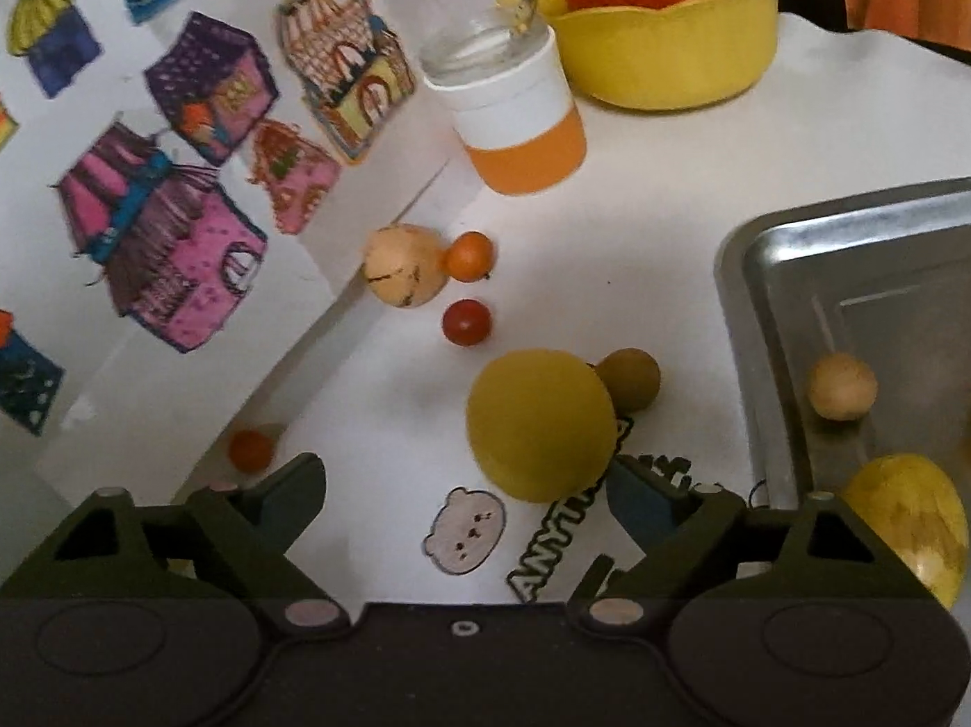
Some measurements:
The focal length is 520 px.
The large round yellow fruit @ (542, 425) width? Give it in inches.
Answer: 2.1
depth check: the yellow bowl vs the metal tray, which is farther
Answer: yellow bowl
